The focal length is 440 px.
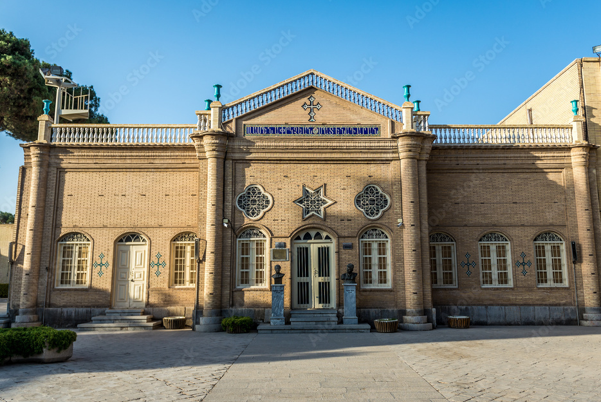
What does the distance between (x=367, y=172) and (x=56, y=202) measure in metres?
11.3

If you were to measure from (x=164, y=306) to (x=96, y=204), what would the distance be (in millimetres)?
4482

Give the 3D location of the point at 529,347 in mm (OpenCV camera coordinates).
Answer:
(5737, 3671, 11257)

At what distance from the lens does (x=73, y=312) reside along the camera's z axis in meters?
15.5

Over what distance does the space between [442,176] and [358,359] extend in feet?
30.1

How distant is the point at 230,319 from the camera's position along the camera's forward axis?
46.0 feet

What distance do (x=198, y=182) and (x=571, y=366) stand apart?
12.2 meters

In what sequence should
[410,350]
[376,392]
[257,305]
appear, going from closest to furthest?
[376,392], [410,350], [257,305]

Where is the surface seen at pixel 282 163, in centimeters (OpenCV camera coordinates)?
(-66, -132, 1584)

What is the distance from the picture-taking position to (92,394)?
680cm

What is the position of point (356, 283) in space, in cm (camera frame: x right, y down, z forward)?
(193, 281, 1528)

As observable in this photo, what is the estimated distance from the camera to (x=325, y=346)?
37.5 feet

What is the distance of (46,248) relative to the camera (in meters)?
15.7

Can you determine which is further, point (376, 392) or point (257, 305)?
point (257, 305)

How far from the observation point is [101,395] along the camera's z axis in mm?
6765

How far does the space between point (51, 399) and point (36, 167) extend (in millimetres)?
11727

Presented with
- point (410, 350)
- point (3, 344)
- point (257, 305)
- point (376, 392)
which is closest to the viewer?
point (376, 392)

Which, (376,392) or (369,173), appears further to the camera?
(369,173)

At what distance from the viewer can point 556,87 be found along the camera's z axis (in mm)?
18947

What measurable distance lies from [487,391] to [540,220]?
11.2 m

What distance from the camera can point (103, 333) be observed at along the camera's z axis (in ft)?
46.9

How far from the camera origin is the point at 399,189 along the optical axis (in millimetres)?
15625
